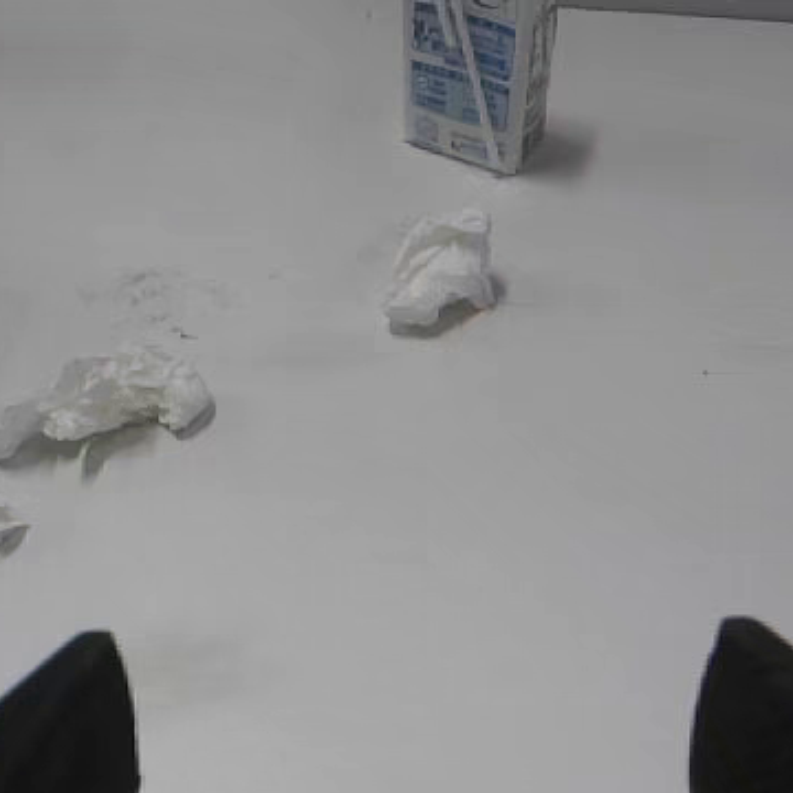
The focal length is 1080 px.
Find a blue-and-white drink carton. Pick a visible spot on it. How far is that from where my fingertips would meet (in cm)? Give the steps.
Where the fingertips would meet: at (421, 715), depth: about 12.1 cm
Blue-and-white drink carton: at (479, 82), depth: about 47.7 cm
Forward = object depth - fingertip depth = 47.7 - 12.1 = 35.6 cm
Right of the fingertips: about 2.2 cm
Down from the fingertips: about -20.4 cm
Total distance = sqrt(forward^2 + right^2 + down^2) = sqrt(35.6^2 + 2.2^2 + (-20.4)^2) = 41.1 cm
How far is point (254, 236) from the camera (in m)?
0.475
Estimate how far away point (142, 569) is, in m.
0.363
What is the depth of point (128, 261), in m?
0.464
